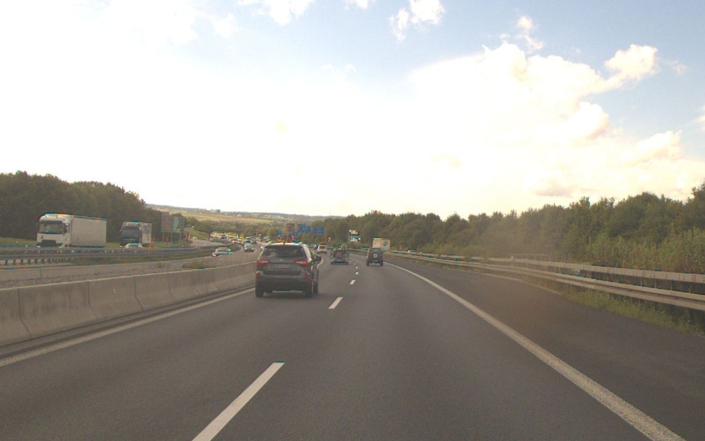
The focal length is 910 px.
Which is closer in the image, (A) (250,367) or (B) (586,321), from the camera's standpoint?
(A) (250,367)

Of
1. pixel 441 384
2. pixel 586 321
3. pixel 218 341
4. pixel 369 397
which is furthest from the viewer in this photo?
pixel 586 321

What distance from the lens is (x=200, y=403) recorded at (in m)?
9.17

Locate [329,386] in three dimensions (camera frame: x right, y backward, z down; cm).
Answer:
(-26, -1047, 182)

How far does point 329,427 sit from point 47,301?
410 inches

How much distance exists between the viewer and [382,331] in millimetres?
17374

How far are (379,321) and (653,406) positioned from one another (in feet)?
36.4

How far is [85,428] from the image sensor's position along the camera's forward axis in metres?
8.06

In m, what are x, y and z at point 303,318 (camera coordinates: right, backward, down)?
(-1.10, -20.49, 2.10)

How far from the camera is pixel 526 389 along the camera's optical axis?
398 inches

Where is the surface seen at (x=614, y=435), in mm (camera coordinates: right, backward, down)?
(2220, -7554, 1739)

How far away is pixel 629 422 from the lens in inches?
318

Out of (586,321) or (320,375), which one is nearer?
(320,375)

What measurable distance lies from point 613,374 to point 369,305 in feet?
46.4

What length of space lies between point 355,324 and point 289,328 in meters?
1.52

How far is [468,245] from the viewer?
243 feet

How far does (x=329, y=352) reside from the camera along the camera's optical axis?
45.0ft

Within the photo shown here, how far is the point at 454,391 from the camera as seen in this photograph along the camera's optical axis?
32.7 ft

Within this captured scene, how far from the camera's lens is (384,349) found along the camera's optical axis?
14.3m

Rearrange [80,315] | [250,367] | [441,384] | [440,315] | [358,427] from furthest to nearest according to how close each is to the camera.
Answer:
[440,315] → [80,315] → [250,367] → [441,384] → [358,427]

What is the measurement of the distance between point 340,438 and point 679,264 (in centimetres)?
1590

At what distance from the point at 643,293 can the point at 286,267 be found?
1051 centimetres

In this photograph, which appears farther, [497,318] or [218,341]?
[497,318]
